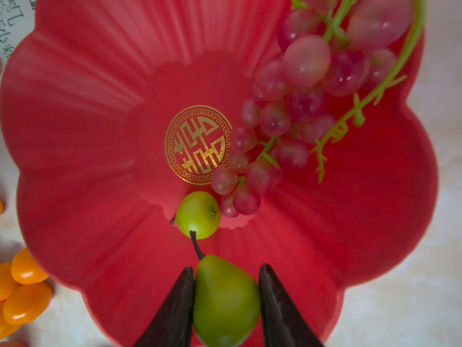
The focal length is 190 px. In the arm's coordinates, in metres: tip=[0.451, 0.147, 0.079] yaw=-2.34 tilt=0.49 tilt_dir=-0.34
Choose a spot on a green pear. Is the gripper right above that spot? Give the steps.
Green pear: pixel (227, 304)
Going straight down, the gripper lands at: (224, 276)
Gap right in the image: about 0.004 m
Gap up in the image: about -0.001 m
Image right, in the arm's axes = (cos(yaw), sin(yaw)) = (cos(-2.34), sin(-2.34)) = (-0.696, -0.718)
Image up, in the arm's axes = (-sin(yaw), cos(yaw)) = (0.718, -0.696)
Move = gap right * image right + gap up * image up = 0.004 * (-0.696, -0.718) + (-0.001) * (0.718, -0.696) = (-0.004, -0.002) m
New position = tip + move = (0.451, 0.147) + (-0.004, -0.002) = (0.447, 0.145) m
Length of the move = sqrt((-0.004)^2 + (-0.002)^2) = 0.004 m
Lined up (within 0.02 m)? 0.004 < 0.02, so yes
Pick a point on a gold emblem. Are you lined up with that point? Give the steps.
Gold emblem: pixel (198, 148)
Going straight down, the gripper lands at: (224, 276)
Gap right in the image: about -0.034 m
Gap up in the image: about 0.061 m
Image right, in the arm's axes = (cos(yaw), sin(yaw)) = (cos(-2.34), sin(-2.34)) = (-0.696, -0.718)
Image up, in the arm's axes = (-sin(yaw), cos(yaw)) = (0.718, -0.696)
Move = gap right * image right + gap up * image up = -0.034 * (-0.696, -0.718) + 0.061 * (0.718, -0.696) = (0.067, -0.018) m
New position = tip + move = (0.451, 0.147) + (0.067, -0.018) = (0.518, 0.129) m
Length of the move = sqrt(0.067^2 + (-0.018)^2) = 0.069 m
Lined up (within 0.02 m)? 0.069 >= 0.02, so no
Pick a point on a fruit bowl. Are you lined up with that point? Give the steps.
Fruit bowl: pixel (125, 75)
Going straight down, the gripper lands at: (224, 276)
Gap right in the image: about -0.091 m
Gap up in the image: about 0.116 m
Image right, in the arm's axes = (cos(yaw), sin(yaw)) = (cos(-2.34), sin(-2.34)) = (-0.696, -0.718)
Image up, in the arm's axes = (-sin(yaw), cos(yaw)) = (0.718, -0.696)
Move = gap right * image right + gap up * image up = -0.091 * (-0.696, -0.718) + 0.116 * (0.718, -0.696) = (0.147, -0.015) m
New position = tip + move = (0.451, 0.147) + (0.147, -0.015) = (0.598, 0.132) m
Length of the move = sqrt(0.147^2 + (-0.015)^2) = 0.148 m
Lined up (within 0.02 m)? 0.148 >= 0.02, so no
